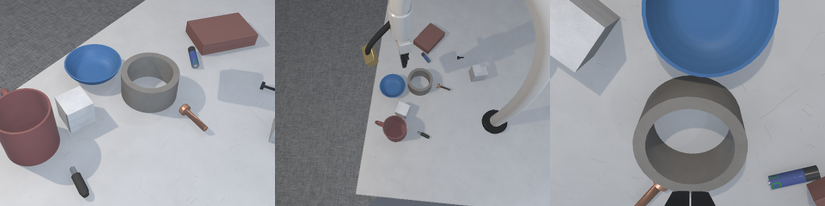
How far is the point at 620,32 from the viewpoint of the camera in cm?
26.0

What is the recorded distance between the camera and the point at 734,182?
324 millimetres

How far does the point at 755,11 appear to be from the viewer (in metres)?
0.24

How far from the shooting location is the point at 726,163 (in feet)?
0.87

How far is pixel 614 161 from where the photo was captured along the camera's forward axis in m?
0.32

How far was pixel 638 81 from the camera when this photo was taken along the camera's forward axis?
279mm

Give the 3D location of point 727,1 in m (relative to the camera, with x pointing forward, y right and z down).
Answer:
(0.241, 0.032, -0.081)

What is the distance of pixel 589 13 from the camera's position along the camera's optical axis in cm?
21.7

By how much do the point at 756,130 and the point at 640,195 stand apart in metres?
0.15

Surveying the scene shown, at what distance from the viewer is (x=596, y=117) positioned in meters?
0.30

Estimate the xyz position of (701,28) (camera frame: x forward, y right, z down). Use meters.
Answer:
(0.252, 0.012, -0.062)

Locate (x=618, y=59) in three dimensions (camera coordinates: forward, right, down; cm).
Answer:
(27.1, -6.2, -3.9)

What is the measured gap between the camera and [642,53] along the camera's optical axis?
0.877 ft
